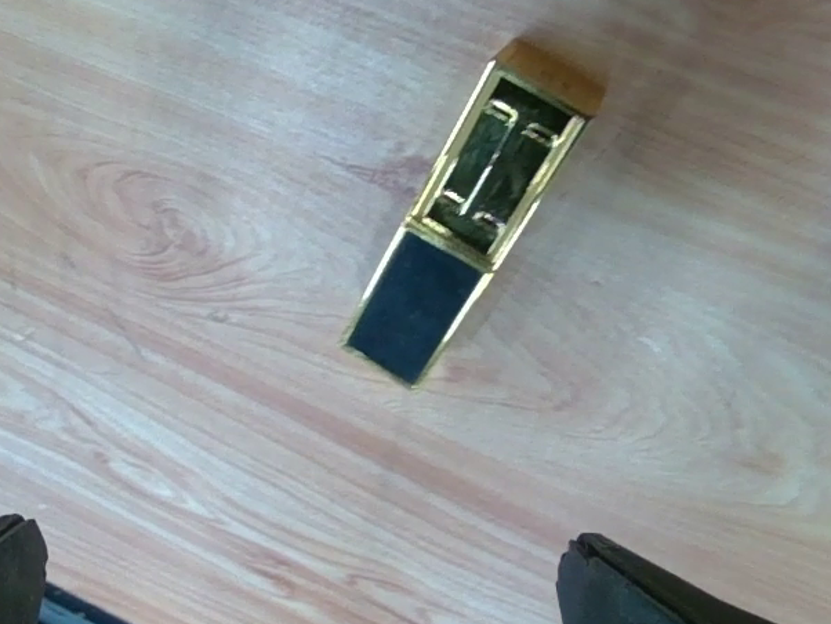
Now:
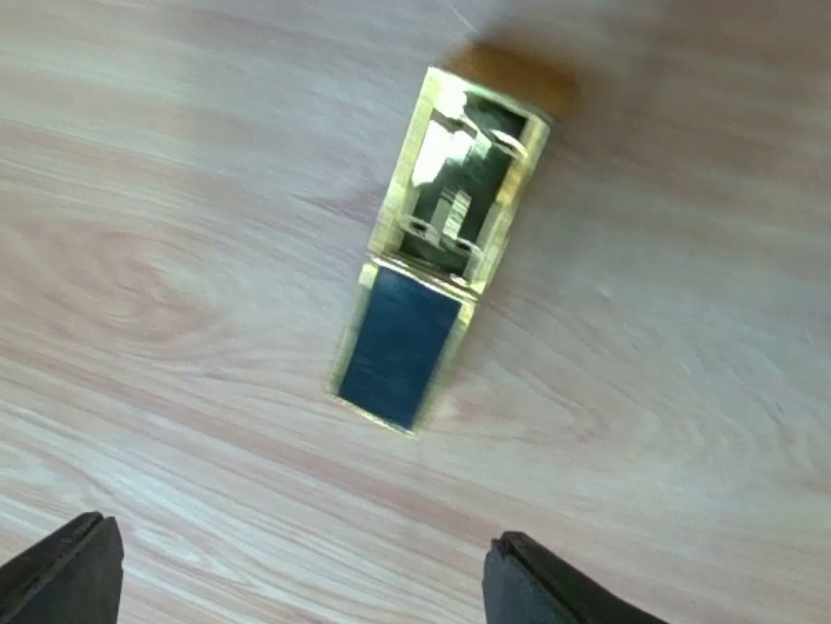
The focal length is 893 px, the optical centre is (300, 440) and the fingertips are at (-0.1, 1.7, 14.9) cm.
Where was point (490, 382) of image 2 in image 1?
[481, 349]
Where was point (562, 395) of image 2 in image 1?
[545, 366]
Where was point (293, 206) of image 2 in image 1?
[323, 167]
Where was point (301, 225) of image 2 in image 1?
[328, 186]
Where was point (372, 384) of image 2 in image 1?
[383, 342]
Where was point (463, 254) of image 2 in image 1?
[490, 231]
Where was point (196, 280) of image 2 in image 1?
[215, 226]
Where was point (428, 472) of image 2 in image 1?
[412, 427]
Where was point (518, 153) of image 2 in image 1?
[555, 146]
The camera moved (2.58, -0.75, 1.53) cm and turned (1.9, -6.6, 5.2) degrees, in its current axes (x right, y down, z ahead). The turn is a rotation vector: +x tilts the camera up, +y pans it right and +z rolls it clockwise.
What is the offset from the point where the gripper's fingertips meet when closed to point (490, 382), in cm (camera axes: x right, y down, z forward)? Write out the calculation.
In image 1: (481, 349)
Lens distortion: small
Corrected for the turn = (481, 349) rotated by (-1.9, 6.6, -5.2) degrees = (582, 355)
Shift in x = 582 - 490 = 92 px
Pixels from centre = 582 - 300 = 282 px
Depth = (focal length * move right - pixels from centre * move ahead) / shift = (893 * 2.58 - 282 * 1.53) / 92 = (2303.94 - 431.46) / 92 = 1872.48 / 92 = 20.4 cm
Right of the camera = (x - centre x) * depth / focal length = (490 - 300) * 20.4 / 893 = 4.3 cm
Down from the camera = (y - centre y) * depth / focal length = (382 - 440) * 20.4 / 893 = -1.3 cm
From the fingertips = (right, down, depth) - fingertips = (4.3, -1.3, 20.4) - (-0.1, 1.7, 14.9) = (4.4, -3.0, 5.5) cm
If I closed now, would that point be between the fingertips? no
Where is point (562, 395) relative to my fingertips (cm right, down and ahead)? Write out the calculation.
In image 1: (545, 366)
Lens distortion: small
Corrected for the turn = (545, 366) rotated by (-1.9, 6.6, -5.2) degrees = (652, 366)
Shift in x = 652 - 562 = 90 px
Pixels from centre = 652 - 300 = 352 px
Depth = (focal length * move right - pixels from centre * move ahead) / shift = (893 * 2.58 - 352 * 1.53) / 90 = (2303.94 - 538.56) / 90 = 1765.38 / 90 = 19.6 cm
Right of the camera = (x - centre x) * depth / focal length = (562 - 300) * 19.6 / 893 = 5.8 cm
Down from the camera = (y - centre y) * depth / focal length = (395 - 440) * 19.6 / 893 = -1.0 cm
From the fingertips = (right, down, depth) - fingertips = (5.8, -1.0, 19.6) - (-0.1, 1.7, 14.9) = (5.9, -2.7, 4.7) cm
If I closed now, would that point be between the fingertips? no
